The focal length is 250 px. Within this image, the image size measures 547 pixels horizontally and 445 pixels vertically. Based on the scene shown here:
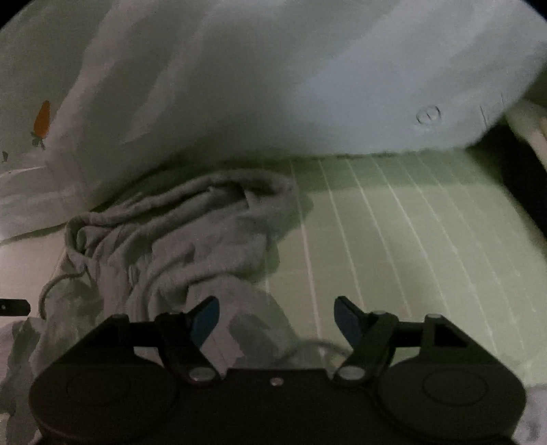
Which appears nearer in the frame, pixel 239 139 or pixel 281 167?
pixel 239 139

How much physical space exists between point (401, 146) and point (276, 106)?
0.485 ft

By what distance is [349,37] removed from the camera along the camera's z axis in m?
0.148

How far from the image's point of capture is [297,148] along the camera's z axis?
25.9 cm

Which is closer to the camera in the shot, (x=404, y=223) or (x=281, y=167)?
(x=404, y=223)

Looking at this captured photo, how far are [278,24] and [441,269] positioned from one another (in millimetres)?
258

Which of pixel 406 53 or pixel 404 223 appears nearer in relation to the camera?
pixel 406 53

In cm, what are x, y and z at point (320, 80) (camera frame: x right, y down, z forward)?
(3.5, -13.5, 18.6)

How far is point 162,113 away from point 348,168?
0.783 feet

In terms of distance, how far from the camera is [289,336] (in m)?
0.190

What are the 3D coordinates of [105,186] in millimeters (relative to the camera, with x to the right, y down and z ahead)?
(-220, -66, 262)

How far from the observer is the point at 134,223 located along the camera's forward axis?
0.267 metres

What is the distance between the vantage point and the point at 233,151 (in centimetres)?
26.4

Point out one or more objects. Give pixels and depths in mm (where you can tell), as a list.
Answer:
- pale rail (533, 127)
- mat (410, 240): 240 mm

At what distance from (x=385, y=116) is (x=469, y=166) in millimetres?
225

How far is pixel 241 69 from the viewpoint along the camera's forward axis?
0.174 meters

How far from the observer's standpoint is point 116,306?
0.211 metres

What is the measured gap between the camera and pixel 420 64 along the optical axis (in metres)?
0.158
